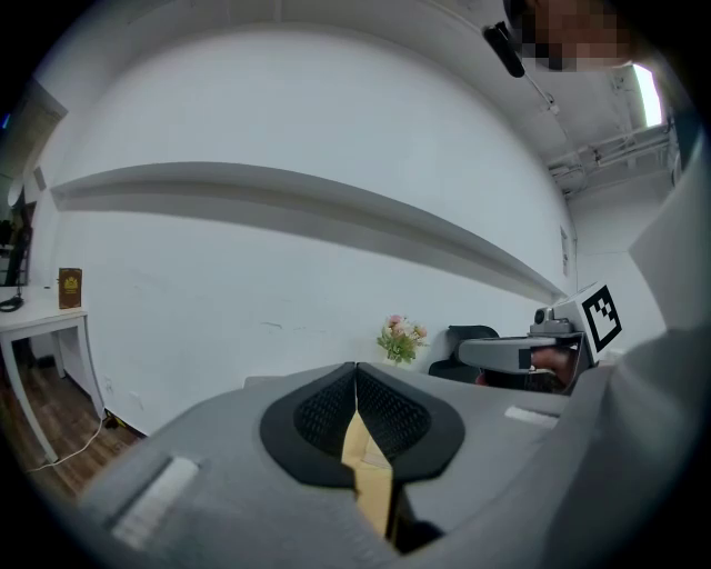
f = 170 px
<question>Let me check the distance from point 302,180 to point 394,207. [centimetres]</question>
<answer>Roughly 34.6 centimetres in a straight line.</answer>
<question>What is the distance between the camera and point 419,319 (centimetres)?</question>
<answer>Looks like 76.7 centimetres.</answer>
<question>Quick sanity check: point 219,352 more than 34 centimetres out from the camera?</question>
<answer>yes</answer>
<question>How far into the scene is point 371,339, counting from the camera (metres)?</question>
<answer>0.699 metres or so.</answer>
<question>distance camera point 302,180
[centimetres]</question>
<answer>It's 50.0 centimetres away.</answer>
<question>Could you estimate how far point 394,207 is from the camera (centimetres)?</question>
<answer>Looks like 59.8 centimetres.</answer>
